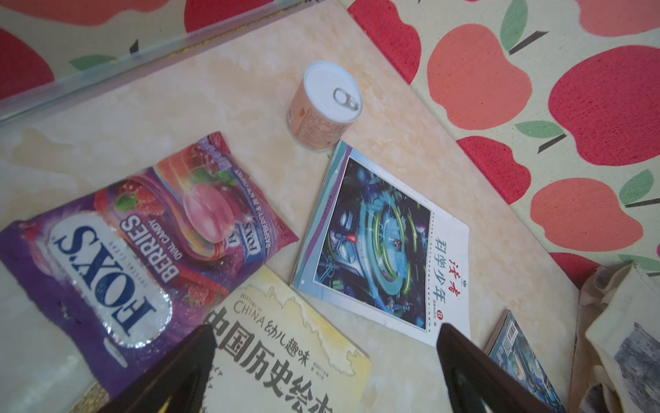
Query: Which side is the yellow history book at (285, 350) on compared to the purple candy bag at (135, 243) in the image, right or left?
a: right
b: left
Result: a: right
Query: On screen, must the yellow history book at (285, 350) move down or up to reach the white science magazine at (378, 243)?
a: down
b: up
Result: b: up
Query: When the small can at (325, 103) is moved to the purple candy bag at (135, 243), does it go right or left in the photo?
a: left
b: right
Result: a: left
Query: Is the small can at (325, 103) narrow enough to fit between gripper fingers opened all the way to 0.1 m?
a: No
b: Yes
Result: b: Yes
Query: If a person carried the white science magazine at (378, 243) to the purple candy bag at (135, 243), would they be moving it farther from the camera or closer to the camera?
a: farther
b: closer
Result: b: closer
